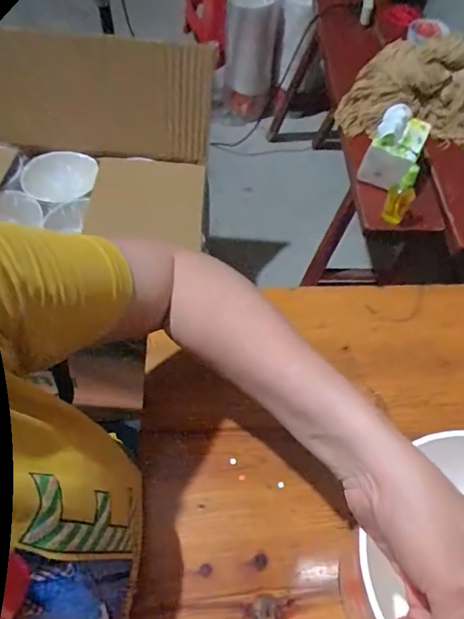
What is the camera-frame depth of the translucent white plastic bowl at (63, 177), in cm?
102.1
